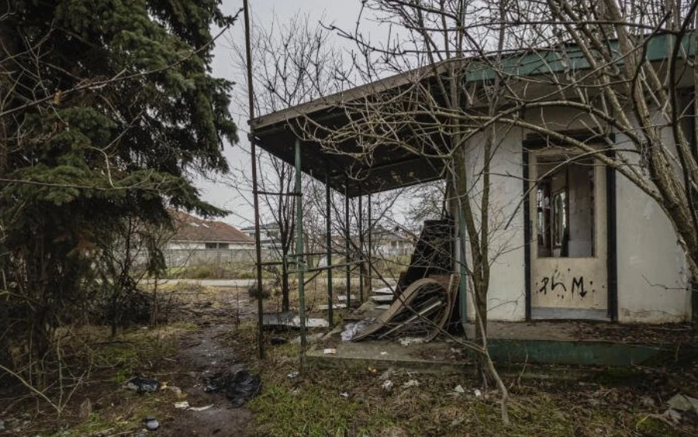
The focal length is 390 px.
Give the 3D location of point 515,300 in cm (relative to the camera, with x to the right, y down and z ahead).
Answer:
(205, 101, 478)

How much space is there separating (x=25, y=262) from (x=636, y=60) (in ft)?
21.0

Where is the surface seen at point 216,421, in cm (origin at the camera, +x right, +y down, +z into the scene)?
(-130, 200, 381)

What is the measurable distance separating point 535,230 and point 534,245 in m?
0.19

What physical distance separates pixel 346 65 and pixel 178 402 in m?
5.84

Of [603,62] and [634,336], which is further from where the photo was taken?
[634,336]

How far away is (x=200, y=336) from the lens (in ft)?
24.7

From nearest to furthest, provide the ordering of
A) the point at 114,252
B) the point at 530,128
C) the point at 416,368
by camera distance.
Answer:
the point at 530,128, the point at 416,368, the point at 114,252

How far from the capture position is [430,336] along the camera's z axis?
16.4 feet

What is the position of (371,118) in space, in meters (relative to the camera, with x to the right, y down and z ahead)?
(0.17, -0.78, 3.02)

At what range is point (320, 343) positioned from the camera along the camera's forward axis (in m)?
5.11

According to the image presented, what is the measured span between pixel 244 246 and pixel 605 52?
36.6 meters

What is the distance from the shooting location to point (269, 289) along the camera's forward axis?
1293cm

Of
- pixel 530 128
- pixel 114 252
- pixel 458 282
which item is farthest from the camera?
pixel 114 252

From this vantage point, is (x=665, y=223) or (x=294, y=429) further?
(x=665, y=223)

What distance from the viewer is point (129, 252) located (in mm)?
7160

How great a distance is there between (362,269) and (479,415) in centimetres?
526

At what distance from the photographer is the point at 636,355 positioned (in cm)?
377

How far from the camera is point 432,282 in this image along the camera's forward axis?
5418mm

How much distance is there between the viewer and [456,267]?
6.48 meters

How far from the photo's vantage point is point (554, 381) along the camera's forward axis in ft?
12.9

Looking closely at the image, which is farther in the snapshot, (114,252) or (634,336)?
(114,252)

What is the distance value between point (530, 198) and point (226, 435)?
4249mm
